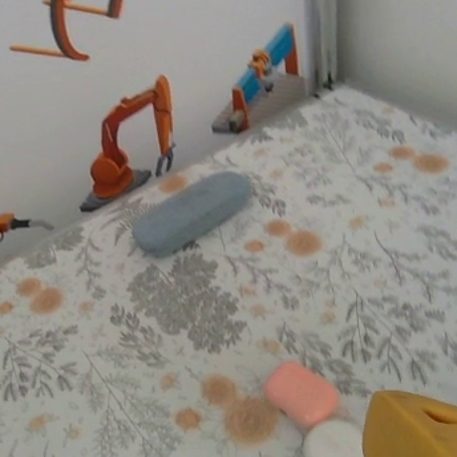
How far is the white case at (332, 451) from my fingertips? Measure in m. A rough figure will do. Format: JSON
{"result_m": 0.36}
how far from the coral case at (300, 392) are the gripper tips right now
Measure in m. A rough figure will do. Format: JSON
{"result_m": 0.38}
